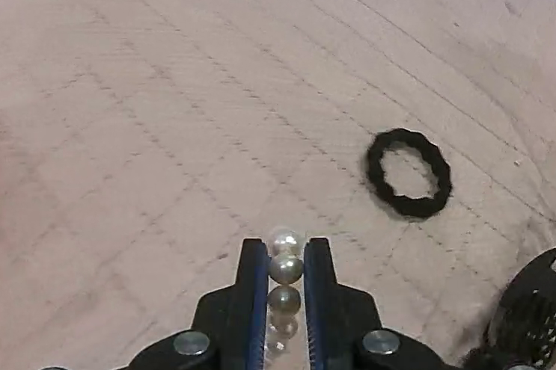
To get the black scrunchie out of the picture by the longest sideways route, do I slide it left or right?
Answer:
Left
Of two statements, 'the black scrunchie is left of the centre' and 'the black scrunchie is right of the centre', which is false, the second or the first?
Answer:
The first
